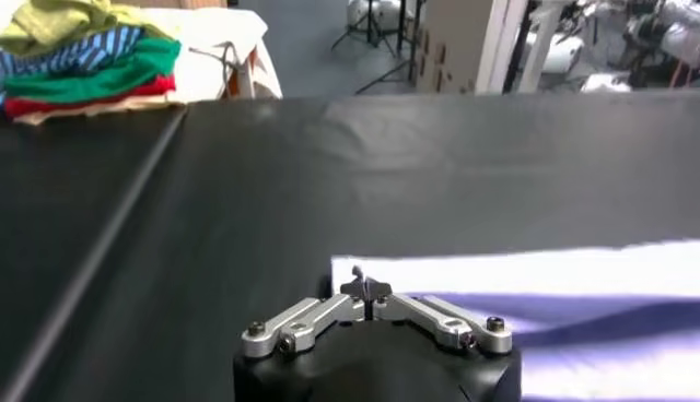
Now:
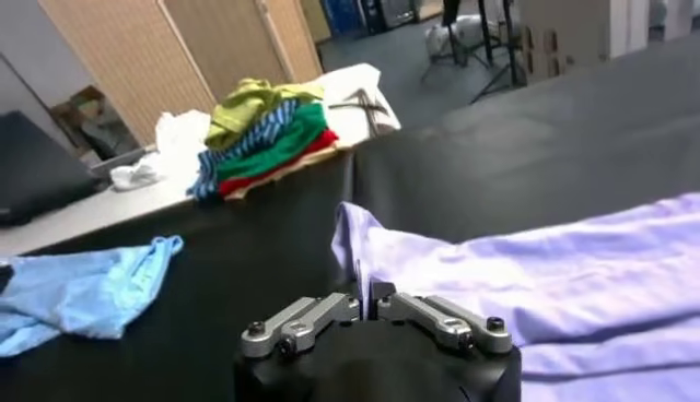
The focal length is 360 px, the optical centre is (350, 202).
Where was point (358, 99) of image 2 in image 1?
[222, 51]
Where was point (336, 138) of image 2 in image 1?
[172, 88]
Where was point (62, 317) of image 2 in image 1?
out of view
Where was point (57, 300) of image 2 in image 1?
out of view
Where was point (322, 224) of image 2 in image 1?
[113, 183]
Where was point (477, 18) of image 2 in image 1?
[398, 4]
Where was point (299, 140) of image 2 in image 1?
[124, 78]
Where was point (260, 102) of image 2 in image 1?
[85, 18]
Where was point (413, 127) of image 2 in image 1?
[256, 101]
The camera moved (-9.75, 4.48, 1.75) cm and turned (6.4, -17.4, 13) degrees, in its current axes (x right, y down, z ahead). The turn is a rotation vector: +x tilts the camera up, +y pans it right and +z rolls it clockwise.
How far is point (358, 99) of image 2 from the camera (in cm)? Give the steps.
In image 1: (222, 51)
Lens distortion: small
Without the rotation = (222, 51) rotated by (-6.4, 17.4, -13) degrees = (315, 122)
Parallax in x = 315 - 358 = -43 px
Pixels from centre = 315 - 350 = -35 px
Depth = (focal length · move right - pixels from centre · move ahead) / parallax = (360 · (-9.75) - (-35) · 1.75) / (-43) = (-3510 - (-61.25)) / (-43) = -3448.75 / (-43) = 80.2 cm
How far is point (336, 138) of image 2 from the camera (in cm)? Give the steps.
In image 1: (172, 88)
Lens distortion: small
Without the rotation = (172, 88) rotated by (-6.4, 17.4, -13) degrees = (281, 166)
Parallax in x = 281 - 336 = -55 px
Pixels from centre = 281 - 350 = -69 px
Depth = (focal length · move right - pixels from centre · move ahead) / parallax = (360 · (-9.75) - (-69) · 1.75) / (-55) = (-3510 - (-120.75)) / (-55) = -3389.25 / (-55) = 61.6 cm
